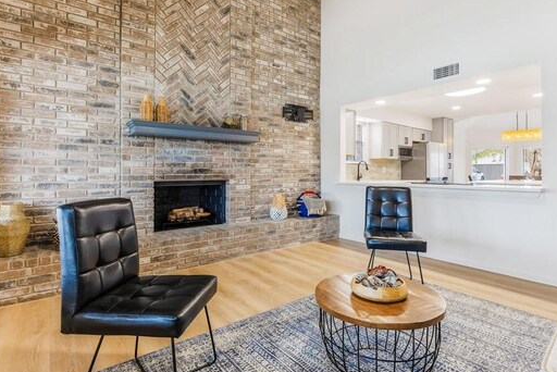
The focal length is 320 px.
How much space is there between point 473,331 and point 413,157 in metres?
5.97

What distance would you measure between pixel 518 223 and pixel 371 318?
2.71 metres

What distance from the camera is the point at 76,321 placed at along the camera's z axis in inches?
59.2

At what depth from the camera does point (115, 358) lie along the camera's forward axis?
1.97 meters

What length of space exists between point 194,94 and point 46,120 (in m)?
1.61

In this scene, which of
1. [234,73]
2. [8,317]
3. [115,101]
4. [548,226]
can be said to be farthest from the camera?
[234,73]

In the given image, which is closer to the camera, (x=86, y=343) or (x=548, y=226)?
(x=86, y=343)

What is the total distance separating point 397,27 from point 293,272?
3460mm

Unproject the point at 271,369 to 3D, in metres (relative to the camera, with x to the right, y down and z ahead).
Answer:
(-0.03, 1.01, 1.80)

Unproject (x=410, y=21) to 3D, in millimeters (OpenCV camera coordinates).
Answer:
(1726, -2146, 4043)

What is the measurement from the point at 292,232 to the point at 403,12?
336 cm

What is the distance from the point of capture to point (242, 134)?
4283 millimetres

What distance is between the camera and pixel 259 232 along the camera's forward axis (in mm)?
4367

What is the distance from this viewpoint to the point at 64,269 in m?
1.56

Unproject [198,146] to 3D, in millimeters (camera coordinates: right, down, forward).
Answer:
(-1028, -521, 4206)

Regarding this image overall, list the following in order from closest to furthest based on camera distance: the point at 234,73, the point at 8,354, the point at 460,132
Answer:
the point at 8,354
the point at 234,73
the point at 460,132

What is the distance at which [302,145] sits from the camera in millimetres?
5289

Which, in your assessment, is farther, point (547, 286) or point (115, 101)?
point (115, 101)

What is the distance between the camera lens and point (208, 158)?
4292 mm

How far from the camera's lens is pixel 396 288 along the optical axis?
1.68 meters

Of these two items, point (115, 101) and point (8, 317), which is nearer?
point (8, 317)

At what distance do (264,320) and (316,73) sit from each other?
4.27m

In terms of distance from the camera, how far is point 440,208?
13.0 ft
